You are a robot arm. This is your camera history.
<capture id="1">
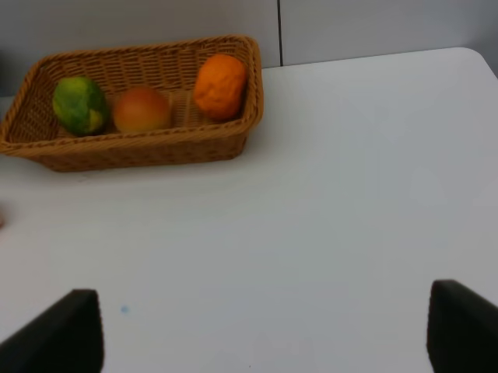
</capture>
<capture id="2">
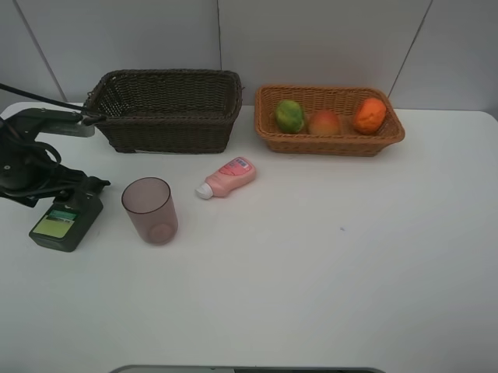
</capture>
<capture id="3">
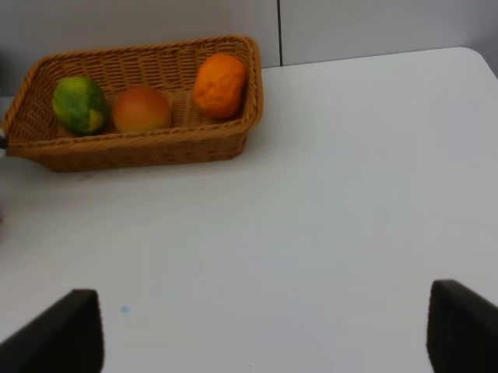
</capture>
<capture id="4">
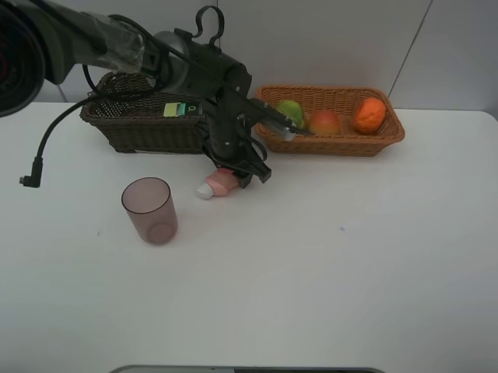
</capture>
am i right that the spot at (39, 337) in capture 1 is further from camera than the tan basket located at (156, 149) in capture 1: Nope
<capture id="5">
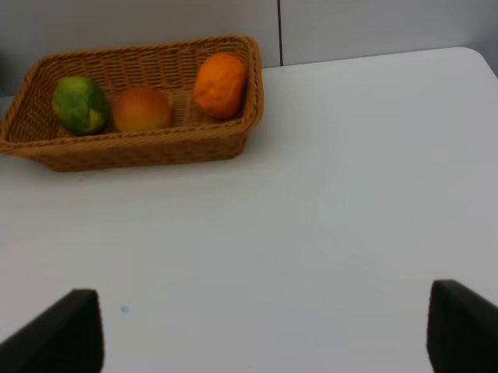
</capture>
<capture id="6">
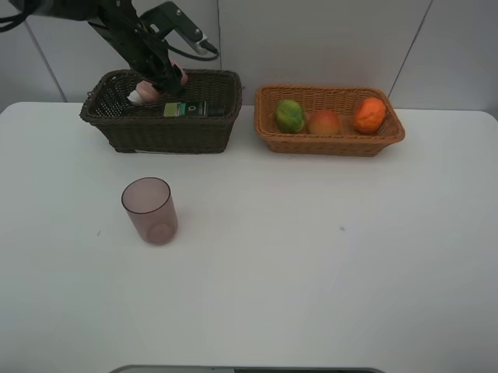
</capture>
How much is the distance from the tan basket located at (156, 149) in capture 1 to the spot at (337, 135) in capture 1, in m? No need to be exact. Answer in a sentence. Between the tan basket located at (156, 149) in capture 1 and the spot at (337, 135) in capture 1, the distance is 0.21 m.
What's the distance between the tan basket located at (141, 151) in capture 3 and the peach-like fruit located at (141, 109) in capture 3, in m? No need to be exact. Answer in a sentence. The distance separating the tan basket located at (141, 151) in capture 3 and the peach-like fruit located at (141, 109) in capture 3 is roughly 0.05 m.
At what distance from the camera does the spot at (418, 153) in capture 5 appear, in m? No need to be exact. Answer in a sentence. The camera is separated from the spot at (418, 153) in capture 5 by 0.53 m.
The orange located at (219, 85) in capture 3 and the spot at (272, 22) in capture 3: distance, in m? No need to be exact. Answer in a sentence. Measured point to point, the orange located at (219, 85) in capture 3 and the spot at (272, 22) in capture 3 are 0.16 m apart.
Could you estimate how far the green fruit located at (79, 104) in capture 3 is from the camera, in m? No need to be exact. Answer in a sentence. The green fruit located at (79, 104) in capture 3 lies at roughly 0.53 m from the camera.
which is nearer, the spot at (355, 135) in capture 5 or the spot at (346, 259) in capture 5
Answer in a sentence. Of the spot at (355, 135) in capture 5 and the spot at (346, 259) in capture 5, the shallower in depth is the spot at (346, 259) in capture 5.
